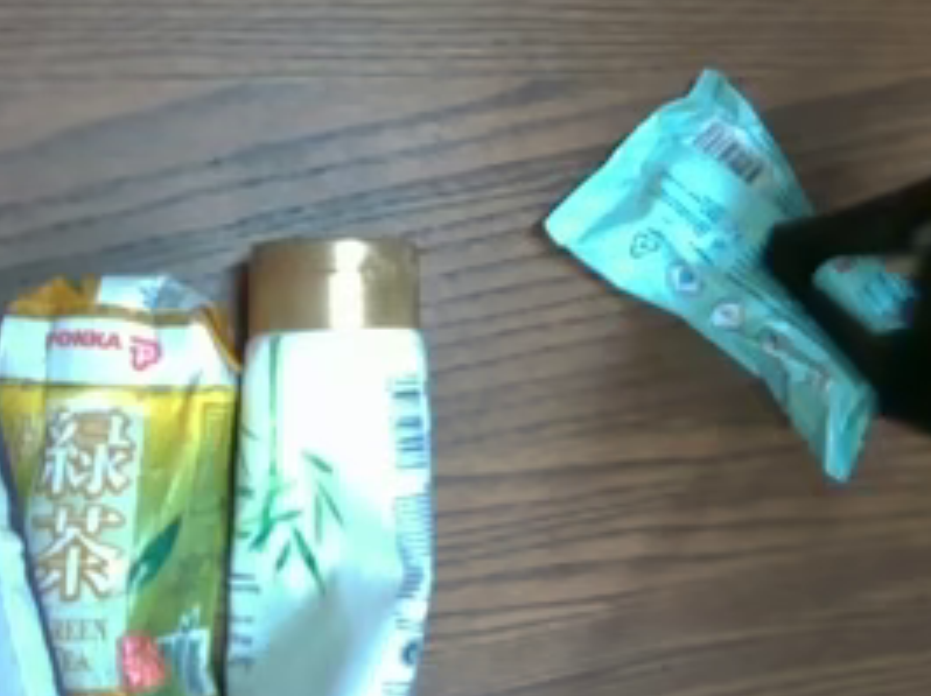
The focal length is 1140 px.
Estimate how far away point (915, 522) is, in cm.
41.3
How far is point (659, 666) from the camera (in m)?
0.37
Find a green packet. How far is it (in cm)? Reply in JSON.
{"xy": [670, 215], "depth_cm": 37.9}
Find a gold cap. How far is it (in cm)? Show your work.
Position in the image: (327, 285)
Opposite edges: (251, 288), (419, 281)
Apparent size = sqrt((419 - 251)**2 + (288 - 281)**2) = 168 px
Actual size ~ 4.5 cm
Distance from the camera = focal length * actual size / apparent size = 1140 * 4.5 / 168 = 30.5 cm
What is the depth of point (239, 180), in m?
0.34
